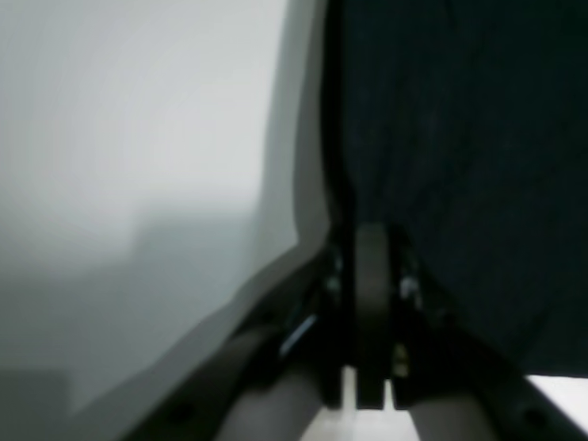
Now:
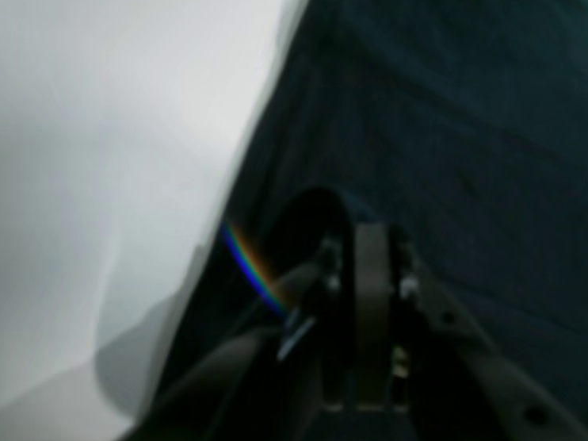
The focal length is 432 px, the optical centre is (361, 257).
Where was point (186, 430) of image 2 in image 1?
on the gripper
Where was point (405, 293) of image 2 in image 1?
on the gripper
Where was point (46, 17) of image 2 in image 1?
out of view
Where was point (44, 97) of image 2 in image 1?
out of view
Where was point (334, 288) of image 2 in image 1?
on the gripper
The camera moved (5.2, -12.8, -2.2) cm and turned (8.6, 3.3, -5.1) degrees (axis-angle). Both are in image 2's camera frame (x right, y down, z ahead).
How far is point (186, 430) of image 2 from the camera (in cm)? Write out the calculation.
Match in image 1: it moves with the camera, so can't triangulate
Estimated depth ~ 5.9 cm
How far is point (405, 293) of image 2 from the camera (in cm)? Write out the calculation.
Match in image 1: it moves with the camera, so can't triangulate
Estimated depth ~ 9.4 cm
